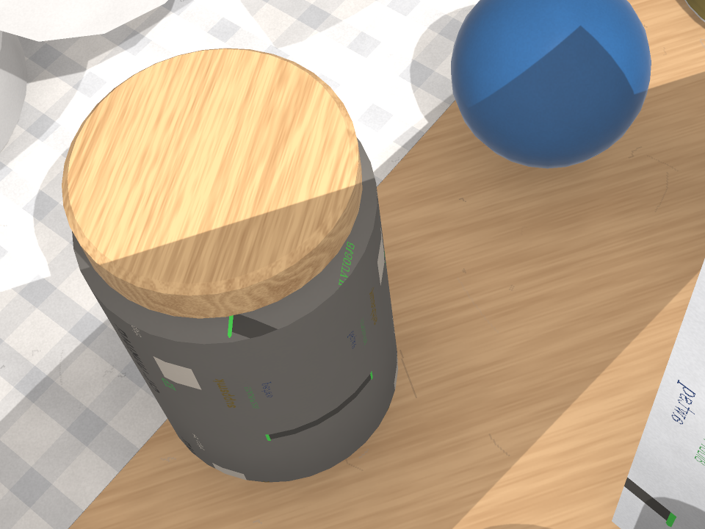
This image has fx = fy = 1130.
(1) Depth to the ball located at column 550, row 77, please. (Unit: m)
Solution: Around 0.353 m
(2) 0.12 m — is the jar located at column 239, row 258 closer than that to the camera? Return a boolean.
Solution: False
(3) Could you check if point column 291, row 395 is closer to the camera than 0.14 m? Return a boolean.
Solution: False
